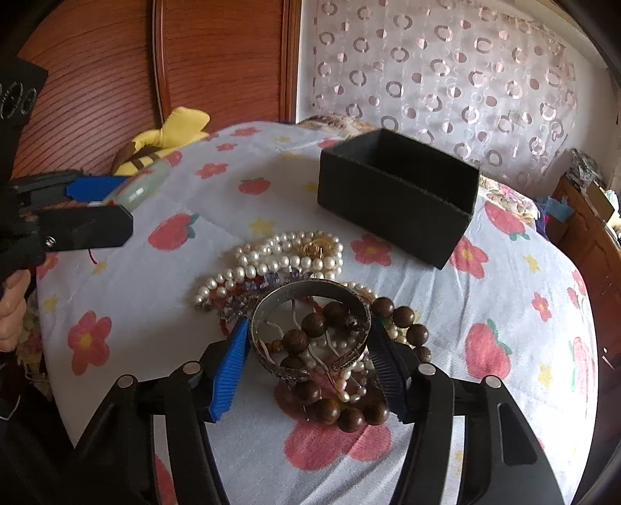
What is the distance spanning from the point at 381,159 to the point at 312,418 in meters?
0.27

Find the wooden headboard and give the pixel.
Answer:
(217, 58)

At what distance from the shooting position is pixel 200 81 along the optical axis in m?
0.64

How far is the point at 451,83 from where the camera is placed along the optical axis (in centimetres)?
117.3

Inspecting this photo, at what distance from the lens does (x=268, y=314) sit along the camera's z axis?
141 millimetres

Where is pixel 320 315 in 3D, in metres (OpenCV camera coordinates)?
(0.006, 0.029, 0.126)

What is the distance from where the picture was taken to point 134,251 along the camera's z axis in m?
0.17

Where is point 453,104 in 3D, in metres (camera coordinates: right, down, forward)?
(1.102, -1.201, 1.281)

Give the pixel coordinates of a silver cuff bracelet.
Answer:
(311, 330)

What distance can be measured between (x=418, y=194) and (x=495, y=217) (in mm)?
195

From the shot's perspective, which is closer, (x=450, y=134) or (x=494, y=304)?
(x=494, y=304)

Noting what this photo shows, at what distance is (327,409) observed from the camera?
96 mm

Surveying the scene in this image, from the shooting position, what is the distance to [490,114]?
1148 millimetres

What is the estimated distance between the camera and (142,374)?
0.11 m

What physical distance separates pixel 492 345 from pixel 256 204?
0.774 feet

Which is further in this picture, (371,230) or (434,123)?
(434,123)

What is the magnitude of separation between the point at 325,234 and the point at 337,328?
79 millimetres

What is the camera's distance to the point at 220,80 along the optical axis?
70.6cm

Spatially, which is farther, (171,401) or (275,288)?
(275,288)
